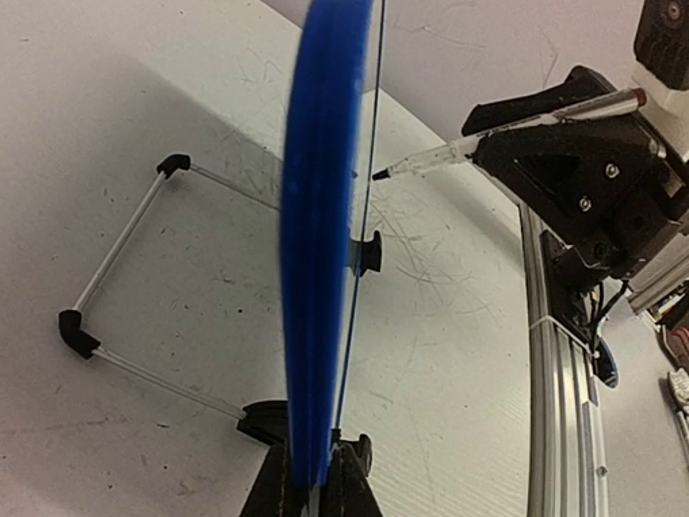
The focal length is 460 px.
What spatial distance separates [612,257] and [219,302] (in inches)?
8.31

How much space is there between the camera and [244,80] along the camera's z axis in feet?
1.414

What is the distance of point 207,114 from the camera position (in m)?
0.361

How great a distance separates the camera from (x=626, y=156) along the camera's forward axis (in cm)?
16.8

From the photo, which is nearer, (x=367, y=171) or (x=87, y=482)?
(x=87, y=482)

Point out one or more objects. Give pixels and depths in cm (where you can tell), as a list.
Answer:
- wire prop [125,238]
- marker [446,154]: 17.7 cm

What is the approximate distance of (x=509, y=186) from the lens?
185mm

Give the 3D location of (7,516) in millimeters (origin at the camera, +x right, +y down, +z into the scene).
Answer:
(-129, 105, 128)

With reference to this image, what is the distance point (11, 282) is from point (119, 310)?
0.059 meters

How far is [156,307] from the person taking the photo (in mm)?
231

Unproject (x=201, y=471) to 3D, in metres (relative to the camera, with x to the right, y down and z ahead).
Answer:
(-0.065, 0.100, 0.193)

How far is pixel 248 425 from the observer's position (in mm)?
217

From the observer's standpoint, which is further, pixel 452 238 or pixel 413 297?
pixel 452 238

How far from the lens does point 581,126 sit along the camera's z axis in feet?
0.545

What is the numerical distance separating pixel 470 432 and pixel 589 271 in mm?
323

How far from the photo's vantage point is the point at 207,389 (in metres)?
0.222

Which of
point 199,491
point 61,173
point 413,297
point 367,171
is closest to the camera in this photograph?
point 199,491

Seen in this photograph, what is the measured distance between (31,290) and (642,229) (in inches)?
11.49
